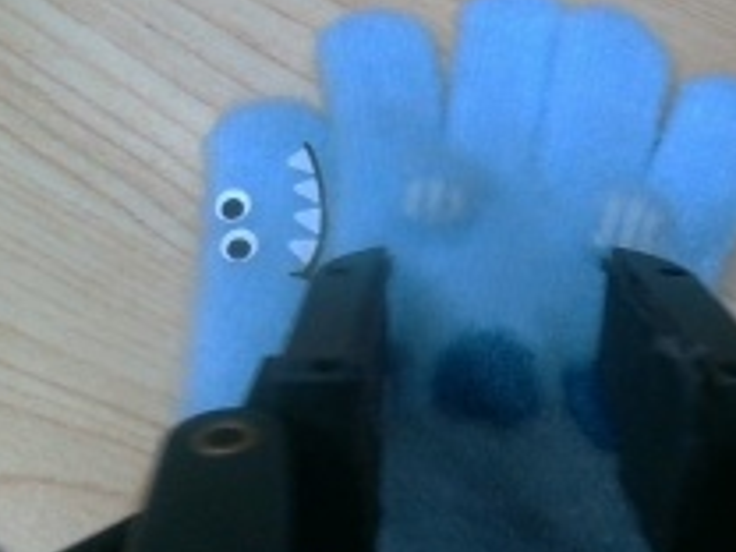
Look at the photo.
Camera distance of the surface at (214, 440) in centimetres? Roughly is fine. Tell me briefly.
Answer:
The surface at (214, 440) is at a depth of 7 centimetres.
Straight-line distance, the surface at (97, 242) to the surface at (214, 440) in centimetres? Roughly is fine. Answer in a sentence.
Answer:
The surface at (97, 242) and the surface at (214, 440) are 7 centimetres apart.
Which has more distance from the camera: the surface at (550, 47) or the surface at (122, 65)? Answer in a sentence.
Answer:
Seen from the camera, of the surface at (122, 65) and the surface at (550, 47) the further one is the surface at (122, 65).
Give me the range from the camera to the surface at (97, 242). I need it in centimetres. Roughly is fine. Answer in a sentence.
Answer:
The range from the camera to the surface at (97, 242) is 13 centimetres.
